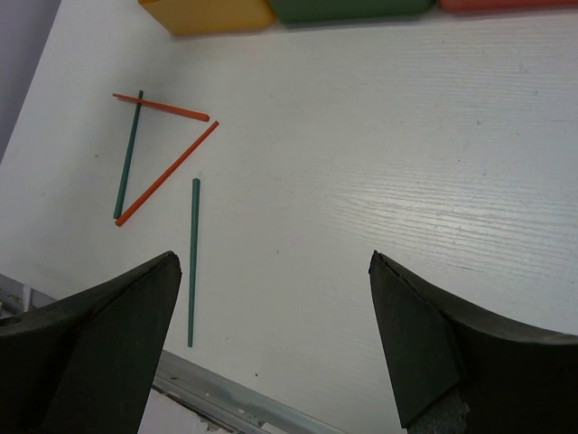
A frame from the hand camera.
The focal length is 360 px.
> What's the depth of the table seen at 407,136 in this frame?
33.0 cm.
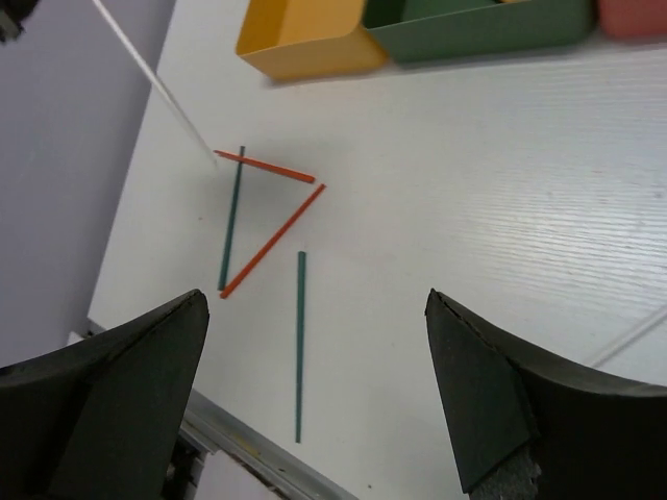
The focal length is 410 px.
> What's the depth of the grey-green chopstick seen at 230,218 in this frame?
51.7 cm.
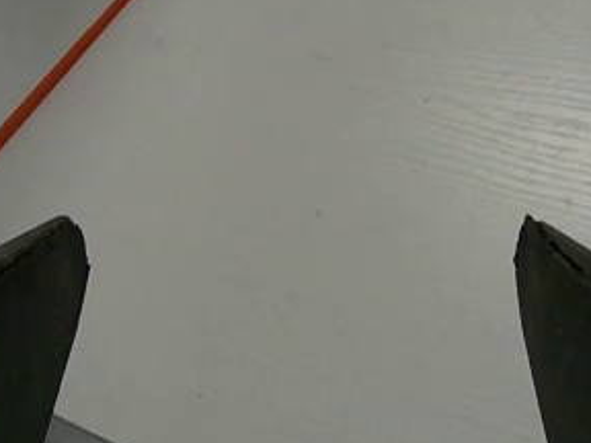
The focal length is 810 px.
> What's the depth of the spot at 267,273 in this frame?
38.3 cm.
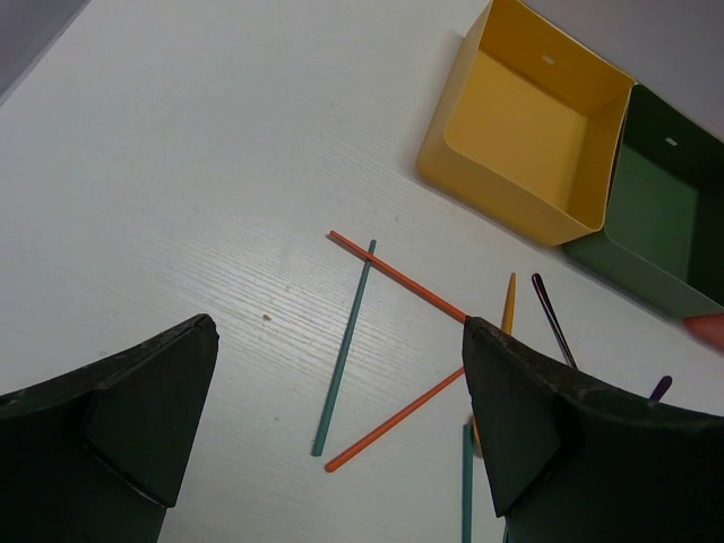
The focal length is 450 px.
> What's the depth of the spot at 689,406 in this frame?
48.0 cm.
